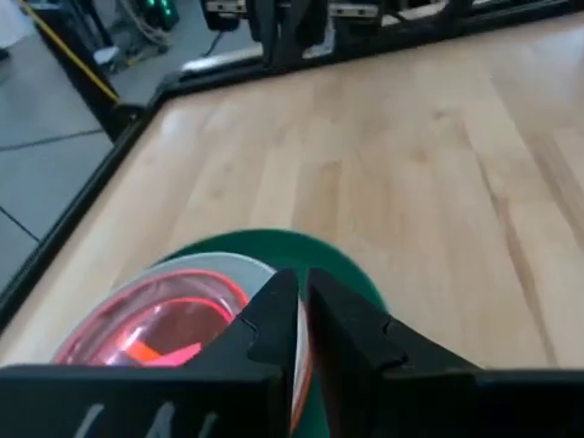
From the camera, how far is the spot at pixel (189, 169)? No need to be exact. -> 55 cm.
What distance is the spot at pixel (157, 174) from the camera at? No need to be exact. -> 56 cm.
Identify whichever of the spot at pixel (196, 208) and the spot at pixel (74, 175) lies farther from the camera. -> The spot at pixel (74, 175).
